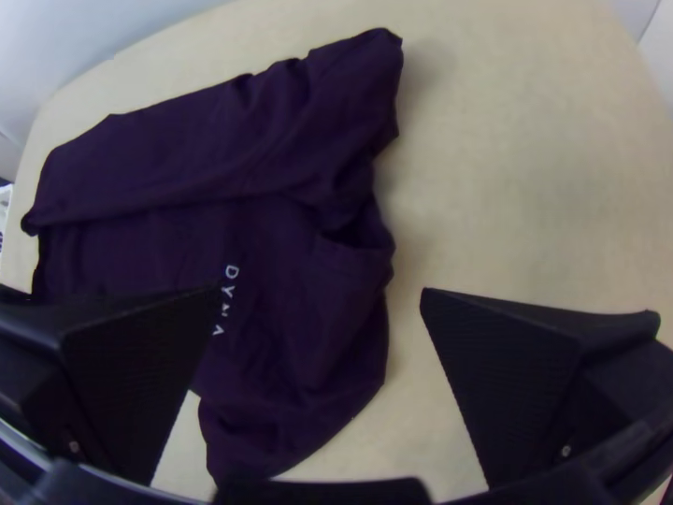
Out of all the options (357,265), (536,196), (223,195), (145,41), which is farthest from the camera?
(145,41)

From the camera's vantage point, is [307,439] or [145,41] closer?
[307,439]

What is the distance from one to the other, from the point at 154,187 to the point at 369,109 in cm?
22.8

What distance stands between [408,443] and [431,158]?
0.236 m

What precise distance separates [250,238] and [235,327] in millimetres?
75

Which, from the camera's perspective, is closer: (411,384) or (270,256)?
(411,384)

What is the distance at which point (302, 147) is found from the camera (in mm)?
239

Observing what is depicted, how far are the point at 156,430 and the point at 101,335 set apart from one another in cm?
3.6

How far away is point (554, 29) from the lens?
0.771ft

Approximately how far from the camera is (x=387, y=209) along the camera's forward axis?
10.09 inches

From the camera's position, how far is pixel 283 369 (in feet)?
0.787

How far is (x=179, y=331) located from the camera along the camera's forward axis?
0.078 meters

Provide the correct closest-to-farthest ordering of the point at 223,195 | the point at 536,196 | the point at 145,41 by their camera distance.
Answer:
the point at 536,196 → the point at 223,195 → the point at 145,41

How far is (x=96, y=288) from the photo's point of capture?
298 millimetres

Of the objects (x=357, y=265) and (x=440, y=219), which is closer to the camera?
(x=357, y=265)

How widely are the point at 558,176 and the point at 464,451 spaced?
24.1 cm

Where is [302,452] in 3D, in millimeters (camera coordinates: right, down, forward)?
(-26, 168, 230)

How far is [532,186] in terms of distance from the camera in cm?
22.9

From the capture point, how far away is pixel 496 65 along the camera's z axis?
24.9 cm

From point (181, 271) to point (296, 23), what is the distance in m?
0.313

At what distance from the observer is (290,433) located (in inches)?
9.15

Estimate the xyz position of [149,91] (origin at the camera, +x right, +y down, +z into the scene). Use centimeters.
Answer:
(-27.1, -22.5, 36.2)

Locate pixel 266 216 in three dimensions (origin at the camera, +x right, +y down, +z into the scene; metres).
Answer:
(-0.058, -0.030, 0.263)
